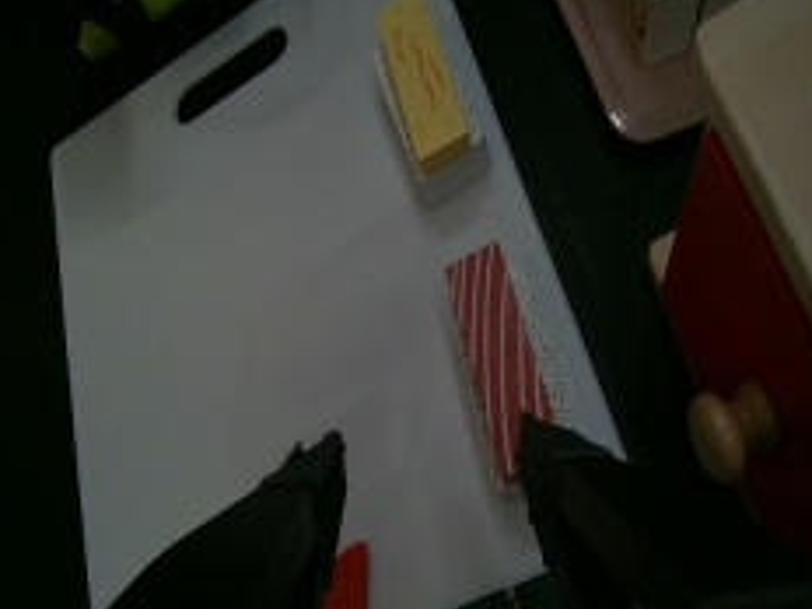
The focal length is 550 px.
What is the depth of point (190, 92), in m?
0.348
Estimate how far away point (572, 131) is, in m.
0.269
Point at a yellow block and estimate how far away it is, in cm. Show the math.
Position in the image: (421, 78)
Edges: (398, 88), (448, 73)
Size in the image = √((448 - 398)² + (88 - 73)²) = 52 px
Real size ≈ 2.4 cm
Depth = focal length × real size / size in the image = 550 × 2.4 / 52 = 25.4 cm
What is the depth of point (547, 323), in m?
0.250
